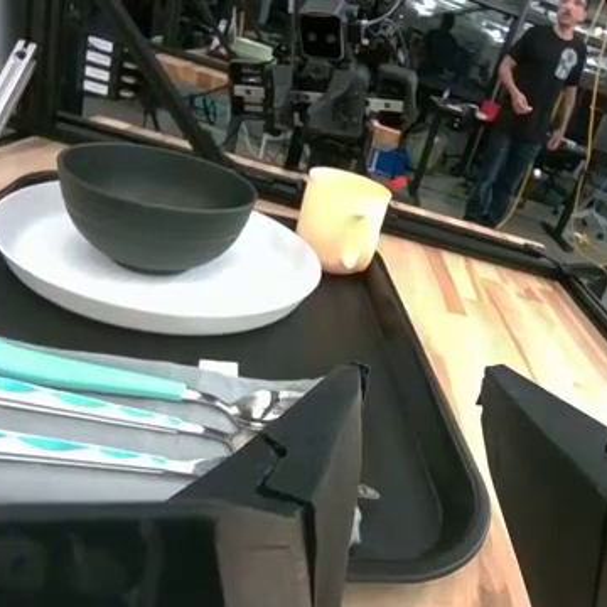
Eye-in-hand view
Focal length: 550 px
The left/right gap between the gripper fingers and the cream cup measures 5 cm to the left.
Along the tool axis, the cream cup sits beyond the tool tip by 43 cm.
